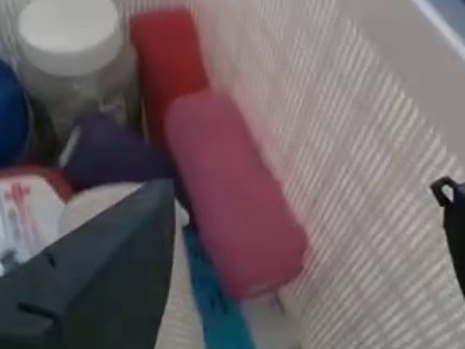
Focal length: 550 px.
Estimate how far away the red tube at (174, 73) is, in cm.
32.7
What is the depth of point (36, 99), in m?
0.294
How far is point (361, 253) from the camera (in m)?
0.229
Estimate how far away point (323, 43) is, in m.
0.220
